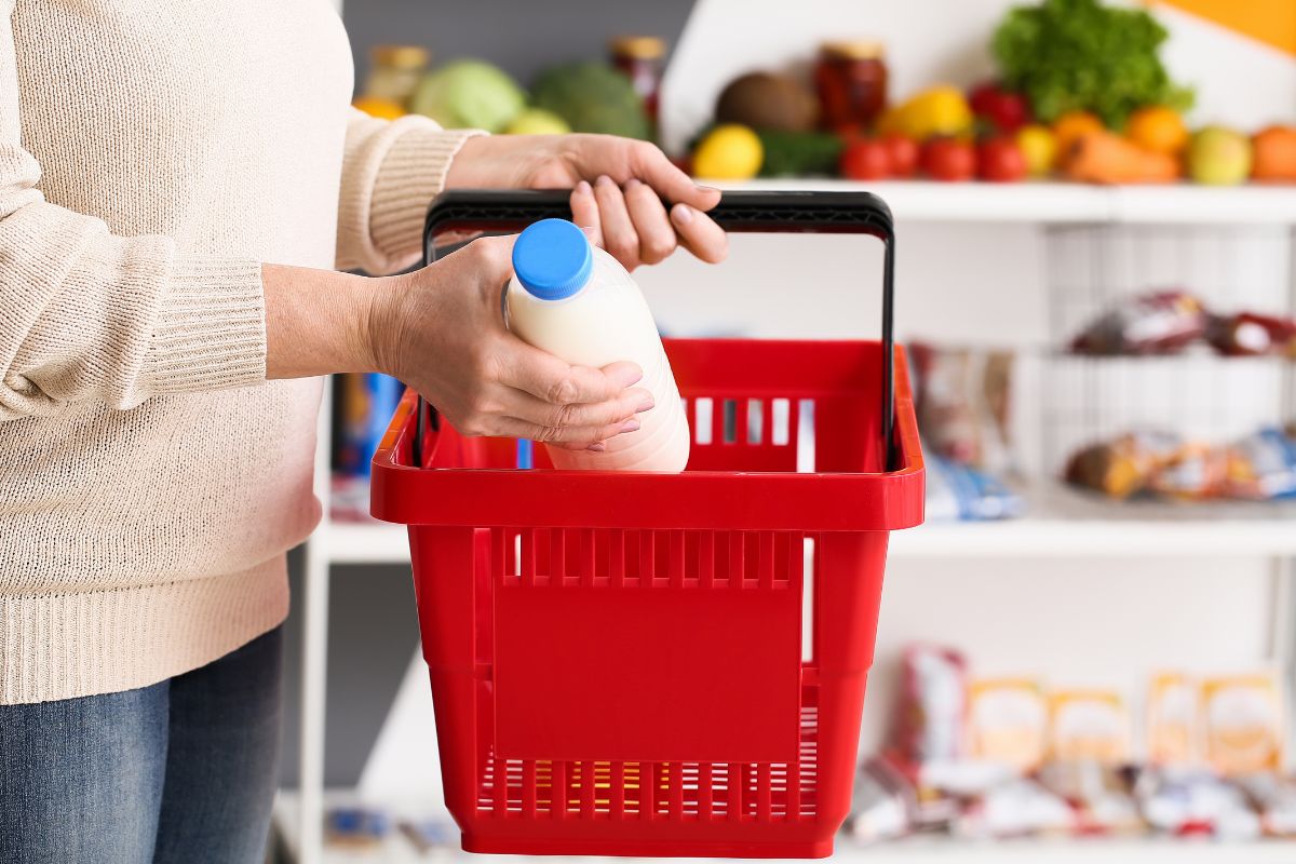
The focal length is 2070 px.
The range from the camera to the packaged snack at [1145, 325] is 8.0 ft.
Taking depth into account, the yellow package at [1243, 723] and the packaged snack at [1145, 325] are 2.0 ft apart.
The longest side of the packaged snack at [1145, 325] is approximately 0.5 ft.
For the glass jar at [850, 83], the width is 0.3 ft.
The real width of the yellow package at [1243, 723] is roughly 0.3 ft.
